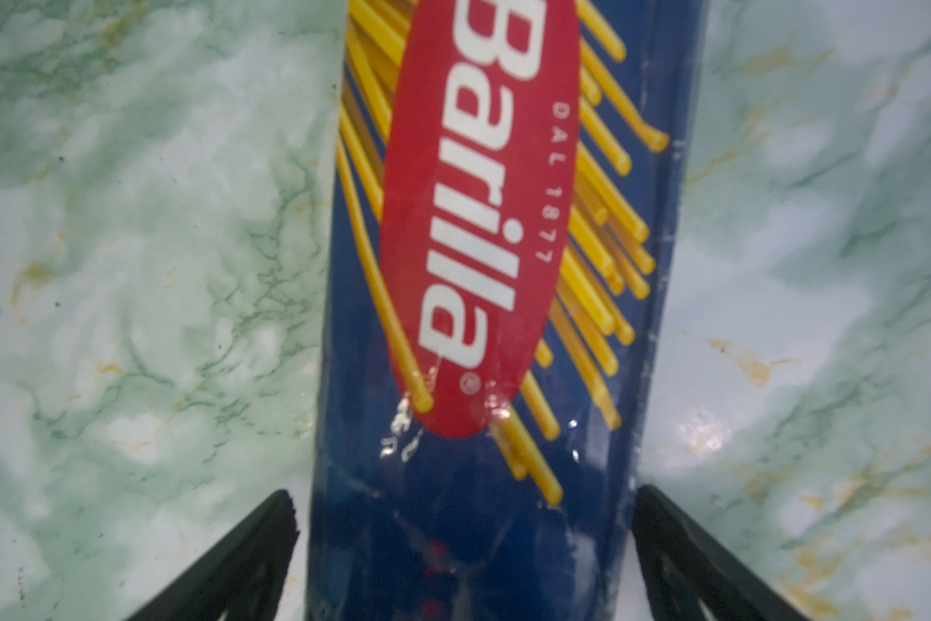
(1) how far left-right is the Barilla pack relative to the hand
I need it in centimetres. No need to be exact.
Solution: right: 1 centimetre
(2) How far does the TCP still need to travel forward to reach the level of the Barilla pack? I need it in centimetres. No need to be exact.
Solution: 1 centimetre
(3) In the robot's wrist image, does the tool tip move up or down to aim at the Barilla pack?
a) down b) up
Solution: b
